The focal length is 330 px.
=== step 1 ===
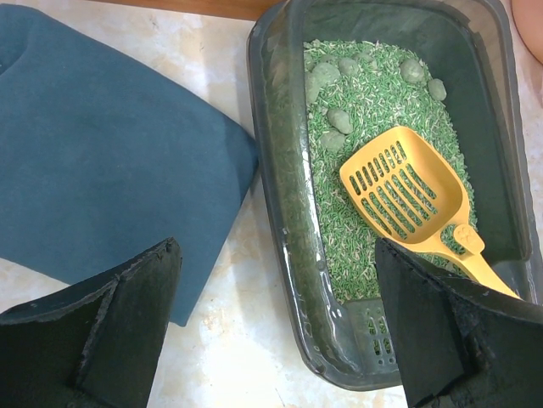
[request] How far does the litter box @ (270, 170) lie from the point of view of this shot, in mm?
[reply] 272
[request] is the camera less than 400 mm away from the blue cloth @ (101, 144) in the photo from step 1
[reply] yes
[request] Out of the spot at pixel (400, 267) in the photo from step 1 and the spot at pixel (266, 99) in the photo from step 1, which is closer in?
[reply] spot at pixel (400, 267) in the photo from step 1
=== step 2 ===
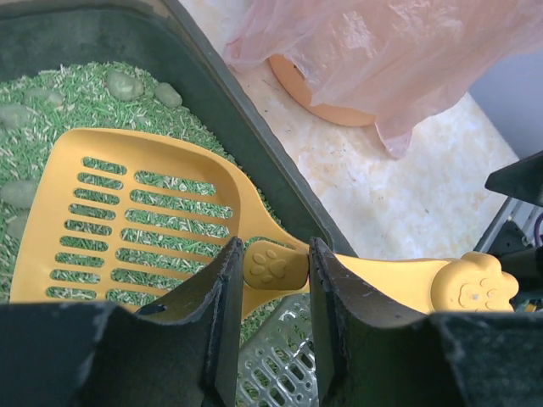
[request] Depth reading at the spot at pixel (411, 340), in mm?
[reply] 41
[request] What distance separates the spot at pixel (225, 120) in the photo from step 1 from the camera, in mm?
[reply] 316
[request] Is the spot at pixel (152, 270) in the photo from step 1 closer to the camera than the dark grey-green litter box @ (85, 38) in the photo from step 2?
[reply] yes
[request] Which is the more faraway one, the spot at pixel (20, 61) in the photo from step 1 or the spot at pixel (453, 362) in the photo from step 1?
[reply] spot at pixel (20, 61) in the photo from step 1
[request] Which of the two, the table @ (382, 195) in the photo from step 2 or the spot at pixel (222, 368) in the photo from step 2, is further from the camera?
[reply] table @ (382, 195) in the photo from step 2
